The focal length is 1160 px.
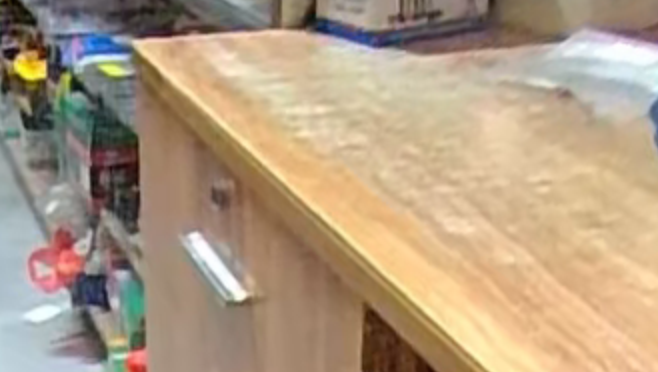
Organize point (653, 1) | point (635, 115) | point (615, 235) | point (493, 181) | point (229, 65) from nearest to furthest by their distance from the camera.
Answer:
point (615, 235), point (493, 181), point (635, 115), point (229, 65), point (653, 1)

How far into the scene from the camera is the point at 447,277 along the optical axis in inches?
19.94

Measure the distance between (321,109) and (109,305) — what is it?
1235 mm

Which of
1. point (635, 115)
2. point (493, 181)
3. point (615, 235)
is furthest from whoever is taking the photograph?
point (635, 115)

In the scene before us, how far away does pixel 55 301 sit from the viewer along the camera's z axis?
2.04m

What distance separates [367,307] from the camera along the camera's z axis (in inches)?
20.88

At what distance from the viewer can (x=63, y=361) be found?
1972 mm

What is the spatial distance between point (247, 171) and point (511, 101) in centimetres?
20.1

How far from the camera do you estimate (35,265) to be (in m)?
2.01

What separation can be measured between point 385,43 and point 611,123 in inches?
9.44

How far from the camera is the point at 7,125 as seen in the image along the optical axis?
260.3cm

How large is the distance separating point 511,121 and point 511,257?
217 mm

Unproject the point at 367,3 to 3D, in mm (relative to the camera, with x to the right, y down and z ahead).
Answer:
(30, -145, 918)

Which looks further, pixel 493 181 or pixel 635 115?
pixel 635 115

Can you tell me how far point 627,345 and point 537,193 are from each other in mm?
165

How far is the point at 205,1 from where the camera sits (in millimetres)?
1218

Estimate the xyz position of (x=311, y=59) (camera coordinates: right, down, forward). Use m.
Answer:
(-0.014, -0.097, 0.878)

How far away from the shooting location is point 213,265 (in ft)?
2.49

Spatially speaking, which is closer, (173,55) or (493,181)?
(493,181)

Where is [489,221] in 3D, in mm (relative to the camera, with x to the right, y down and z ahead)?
(78, 17, 568)

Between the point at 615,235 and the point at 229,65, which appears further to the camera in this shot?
the point at 229,65

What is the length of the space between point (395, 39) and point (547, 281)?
1.454 ft

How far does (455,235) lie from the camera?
0.56 meters
